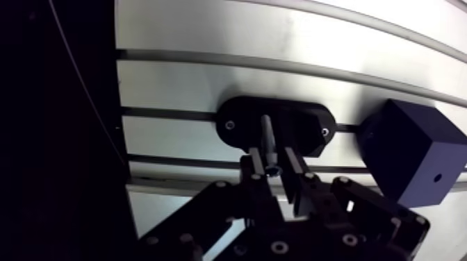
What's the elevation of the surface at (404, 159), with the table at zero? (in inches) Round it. Relative to the table, the height of the surface at (404, 159) is 2 inches.
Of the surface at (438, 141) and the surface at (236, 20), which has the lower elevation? Of the surface at (438, 141) and the surface at (236, 20), the surface at (236, 20) is lower.
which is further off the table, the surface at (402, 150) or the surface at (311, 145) The one that's higher is the surface at (402, 150).
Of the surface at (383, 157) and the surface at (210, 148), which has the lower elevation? The one that's lower is the surface at (210, 148).
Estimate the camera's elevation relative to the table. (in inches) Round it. The camera is 8 inches above the table.
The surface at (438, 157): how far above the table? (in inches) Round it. Measured up from the table, the surface at (438, 157) is at 3 inches.
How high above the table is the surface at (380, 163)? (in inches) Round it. The surface at (380, 163) is 1 inch above the table.
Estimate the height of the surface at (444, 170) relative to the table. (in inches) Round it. Relative to the table, the height of the surface at (444, 170) is 3 inches.
